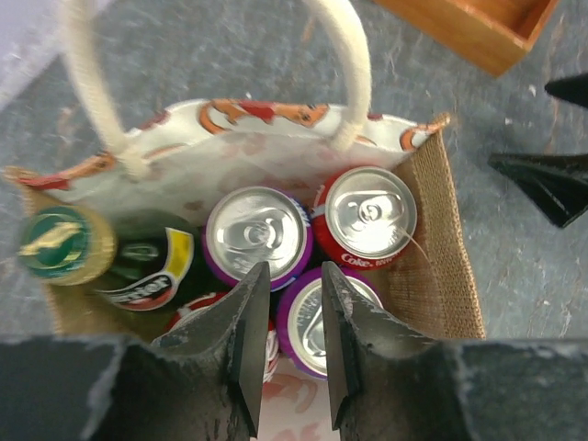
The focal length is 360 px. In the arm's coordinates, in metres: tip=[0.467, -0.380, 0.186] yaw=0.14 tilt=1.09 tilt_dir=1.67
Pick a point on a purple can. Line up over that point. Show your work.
Purple can: at (299, 317)
Where the gripper would land: (288, 273)
Gap right in the image ~ 0.006 m
Gap up in the image ~ -0.024 m
Image right, in the arm's axes = (cos(yaw), sin(yaw)) = (cos(0.14), sin(0.14)) = (0.990, 0.140)
Image up, in the arm's axes = (-sin(yaw), cos(yaw)) = (-0.140, 0.990)
Move = gap right * image right + gap up * image up = 0.006 * (0.990, 0.140) + (-0.024) * (-0.140, 0.990) = (0.009, -0.023) m
New position = tip + move = (0.467, -0.380) + (0.009, -0.023) = (0.476, -0.403) m
Length of the move = sqrt(0.009**2 + (-0.023)**2) = 0.025 m
Lined up before the move (within 0.02 m)? 0.025 >= 0.02, so no
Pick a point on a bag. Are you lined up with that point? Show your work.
Bag: at (203, 149)
Where the gripper would land: (288, 273)
Gap right in the image ~ -0.049 m
Gap up in the image ~ 0.070 m
Image right, in the arm's axes = (cos(yaw), sin(yaw)) = (cos(0.14), sin(0.14)) = (0.990, 0.140)
Image up, in the arm's axes = (-sin(yaw), cos(yaw)) = (-0.140, 0.990)
Move = gap right * image right + gap up * image up = -0.049 * (0.990, 0.140) + 0.070 * (-0.140, 0.990) = (-0.058, 0.062) m
New position = tip + move = (0.467, -0.380) + (-0.058, 0.062) = (0.409, -0.318) m
Length of the move = sqrt((-0.058)**2 + 0.062**2) = 0.085 m
Lined up (within 0.02 m)? 0.085 >= 0.02, so no
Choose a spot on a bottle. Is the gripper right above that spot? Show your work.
Bottle: at (140, 259)
Where the gripper would land: (288, 273)
Gap right in the image ~ -0.071 m
Gap up in the image ~ 0.005 m
Image right, in the arm's axes = (cos(yaw), sin(yaw)) = (cos(0.14), sin(0.14)) = (0.990, 0.140)
Image up, in the arm's axes = (-sin(yaw), cos(yaw)) = (-0.140, 0.990)
Move = gap right * image right + gap up * image up = -0.071 * (0.990, 0.140) + 0.005 * (-0.140, 0.990) = (-0.071, -0.005) m
New position = tip + move = (0.467, -0.380) + (-0.071, -0.005) = (0.396, -0.385) m
Length of the move = sqrt((-0.071)**2 + (-0.005)**2) = 0.071 m
Lined up (within 0.02 m)? 0.071 >= 0.02, so no
